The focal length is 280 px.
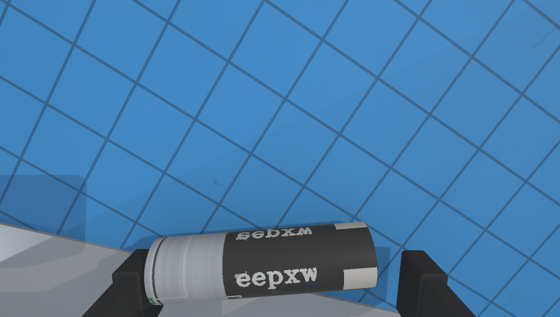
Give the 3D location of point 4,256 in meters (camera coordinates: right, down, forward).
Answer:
(-0.102, 0.036, 0.103)

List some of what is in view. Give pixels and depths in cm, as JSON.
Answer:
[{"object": "battery", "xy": [260, 263], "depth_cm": 8.3}]

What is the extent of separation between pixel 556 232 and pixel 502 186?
30mm

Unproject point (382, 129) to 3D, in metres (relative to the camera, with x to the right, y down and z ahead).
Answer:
(0.036, -0.010, 0.096)

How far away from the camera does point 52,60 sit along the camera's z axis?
9.1 centimetres

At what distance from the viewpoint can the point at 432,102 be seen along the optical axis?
0.095 m

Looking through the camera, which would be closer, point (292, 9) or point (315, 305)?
point (292, 9)

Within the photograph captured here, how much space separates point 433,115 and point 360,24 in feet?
0.130

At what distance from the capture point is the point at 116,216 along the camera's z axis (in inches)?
4.00

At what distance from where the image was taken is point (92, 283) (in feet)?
0.346

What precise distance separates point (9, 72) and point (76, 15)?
0.098ft

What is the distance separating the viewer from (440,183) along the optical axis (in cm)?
10.0

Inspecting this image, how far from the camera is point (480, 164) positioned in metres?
0.099

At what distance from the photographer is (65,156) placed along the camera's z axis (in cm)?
9.7

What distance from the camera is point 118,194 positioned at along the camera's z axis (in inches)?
3.94

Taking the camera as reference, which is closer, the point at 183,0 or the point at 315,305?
the point at 183,0

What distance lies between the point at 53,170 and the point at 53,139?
0.037 feet
